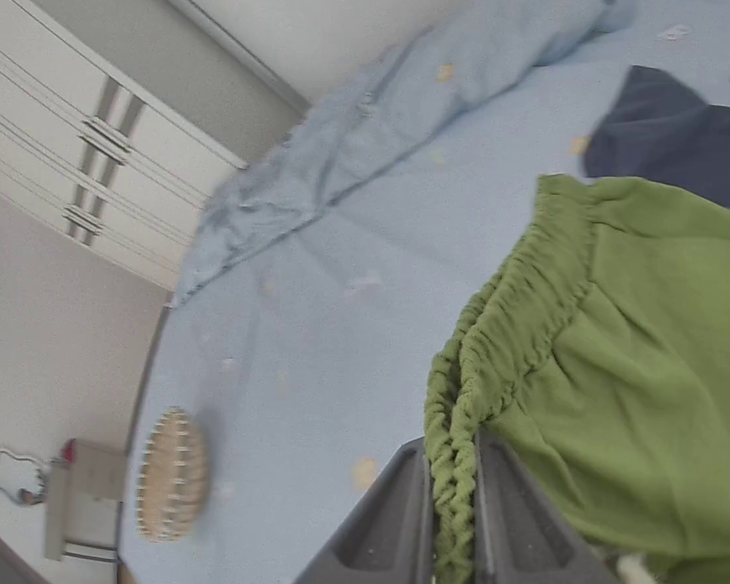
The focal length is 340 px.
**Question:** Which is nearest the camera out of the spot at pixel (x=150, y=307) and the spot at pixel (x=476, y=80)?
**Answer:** Between the spot at pixel (x=150, y=307) and the spot at pixel (x=476, y=80), the one closer to the camera is the spot at pixel (x=476, y=80).

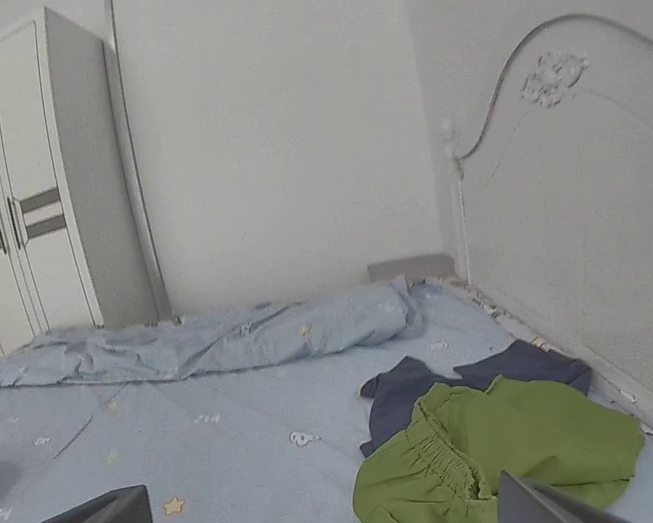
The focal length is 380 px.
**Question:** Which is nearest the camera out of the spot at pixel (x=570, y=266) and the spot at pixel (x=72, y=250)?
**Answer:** Between the spot at pixel (x=570, y=266) and the spot at pixel (x=72, y=250), the one closer to the camera is the spot at pixel (x=570, y=266).

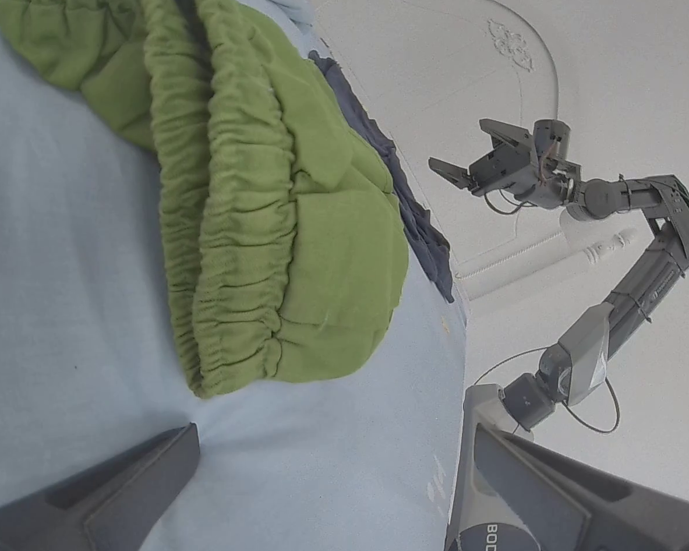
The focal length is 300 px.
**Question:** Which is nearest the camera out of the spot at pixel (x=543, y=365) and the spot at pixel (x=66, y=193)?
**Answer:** Between the spot at pixel (x=543, y=365) and the spot at pixel (x=66, y=193), the one closer to the camera is the spot at pixel (x=66, y=193).

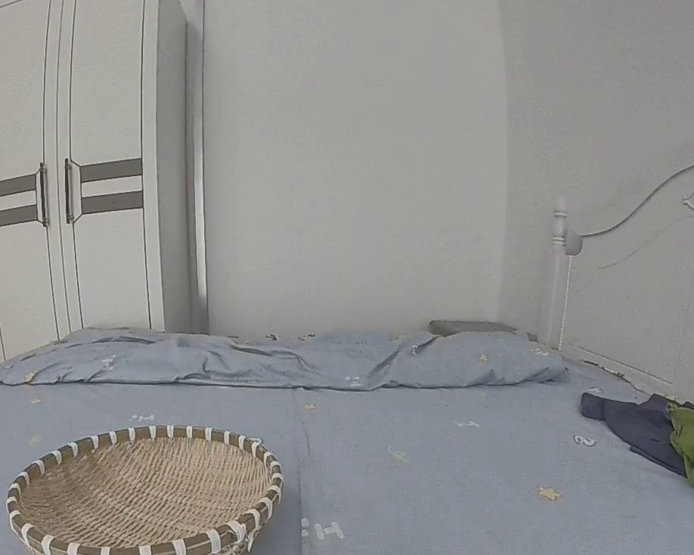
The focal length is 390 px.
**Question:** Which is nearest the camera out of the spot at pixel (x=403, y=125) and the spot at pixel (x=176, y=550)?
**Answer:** Between the spot at pixel (x=403, y=125) and the spot at pixel (x=176, y=550), the one closer to the camera is the spot at pixel (x=176, y=550).

